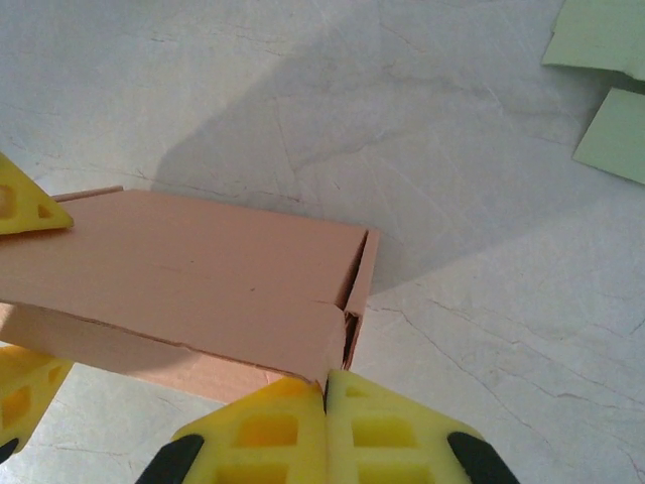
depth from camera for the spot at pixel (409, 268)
21 cm
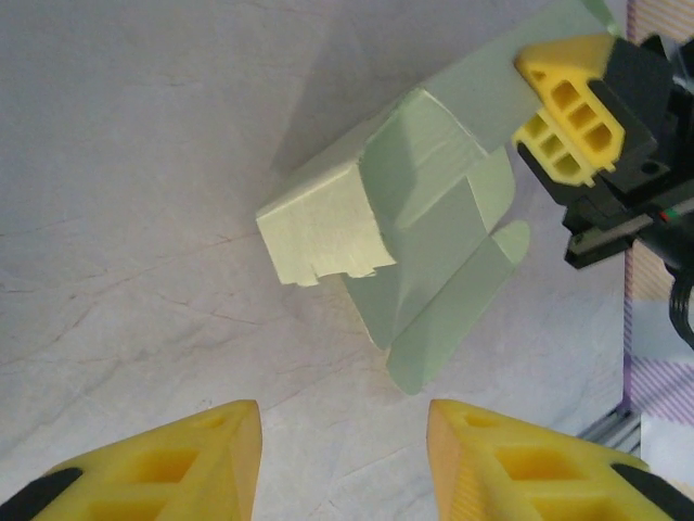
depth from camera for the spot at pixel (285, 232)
19 cm
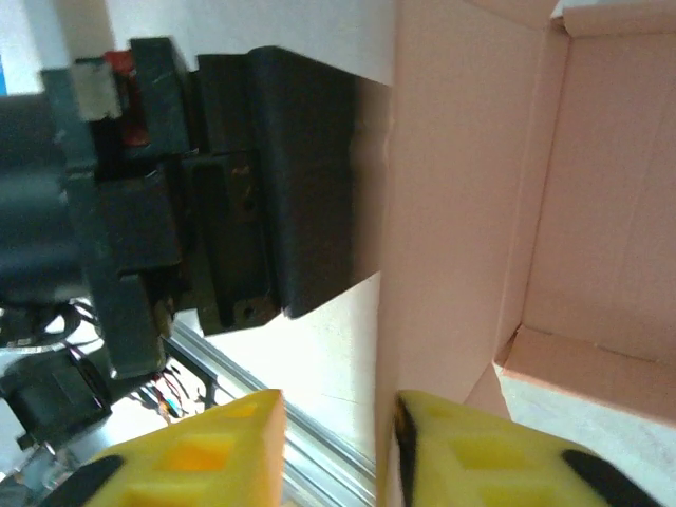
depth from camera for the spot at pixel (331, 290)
10 cm
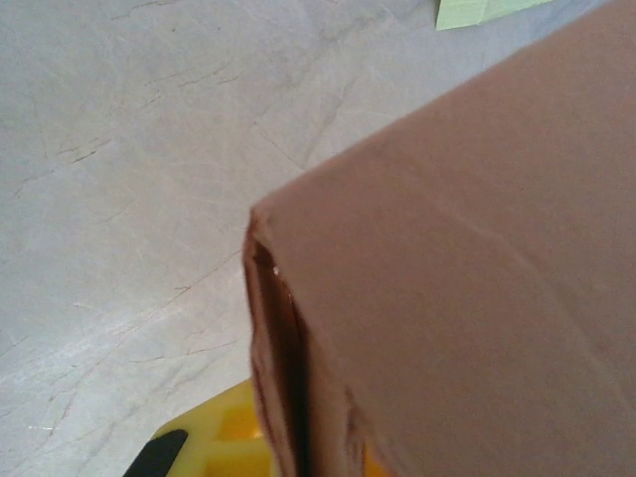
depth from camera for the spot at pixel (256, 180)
21 cm
